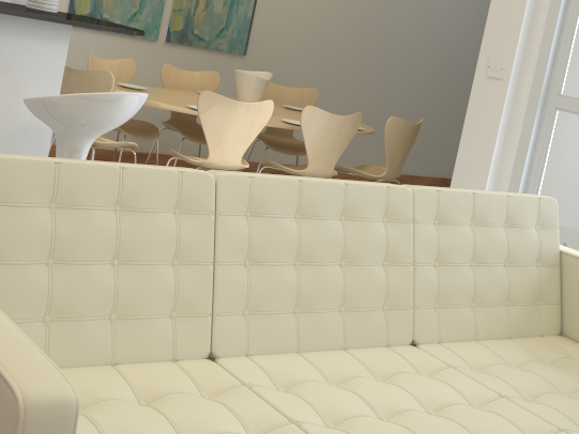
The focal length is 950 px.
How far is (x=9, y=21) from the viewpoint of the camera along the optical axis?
353 cm

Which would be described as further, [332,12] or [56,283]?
[332,12]

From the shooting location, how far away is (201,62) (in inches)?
309

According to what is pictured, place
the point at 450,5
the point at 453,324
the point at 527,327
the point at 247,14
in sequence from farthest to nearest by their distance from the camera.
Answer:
1. the point at 450,5
2. the point at 247,14
3. the point at 527,327
4. the point at 453,324

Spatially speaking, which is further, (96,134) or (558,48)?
(558,48)

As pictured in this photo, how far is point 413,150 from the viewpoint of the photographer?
974 centimetres

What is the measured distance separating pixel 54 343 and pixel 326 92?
673 centimetres

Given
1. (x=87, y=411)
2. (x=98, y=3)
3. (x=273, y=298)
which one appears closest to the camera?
(x=87, y=411)

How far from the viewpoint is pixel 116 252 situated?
2404 mm

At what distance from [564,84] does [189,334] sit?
350 centimetres

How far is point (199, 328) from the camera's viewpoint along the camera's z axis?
8.41 ft

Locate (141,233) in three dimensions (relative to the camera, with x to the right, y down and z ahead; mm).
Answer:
(-380, 43, 2443)

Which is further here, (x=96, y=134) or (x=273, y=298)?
(x=96, y=134)

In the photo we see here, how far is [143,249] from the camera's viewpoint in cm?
245

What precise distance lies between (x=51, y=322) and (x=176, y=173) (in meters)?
0.50

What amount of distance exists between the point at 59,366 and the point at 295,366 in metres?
0.68

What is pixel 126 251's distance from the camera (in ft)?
7.94

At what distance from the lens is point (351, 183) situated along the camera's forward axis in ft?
9.61

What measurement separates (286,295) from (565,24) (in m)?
3.29

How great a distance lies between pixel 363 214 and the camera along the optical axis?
296cm

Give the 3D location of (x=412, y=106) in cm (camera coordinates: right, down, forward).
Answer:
(123, -111, 955)

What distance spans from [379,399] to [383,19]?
22.4ft

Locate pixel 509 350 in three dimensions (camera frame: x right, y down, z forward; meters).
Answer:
(0.72, 0.43, 3.28)
